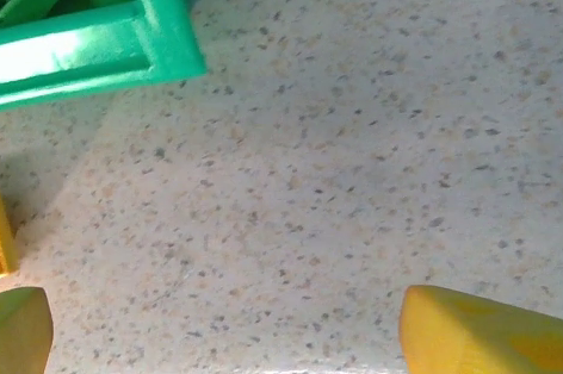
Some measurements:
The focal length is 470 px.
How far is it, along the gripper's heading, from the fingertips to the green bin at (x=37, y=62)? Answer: 73mm
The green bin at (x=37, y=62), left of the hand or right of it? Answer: left
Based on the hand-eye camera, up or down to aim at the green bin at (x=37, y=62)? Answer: up
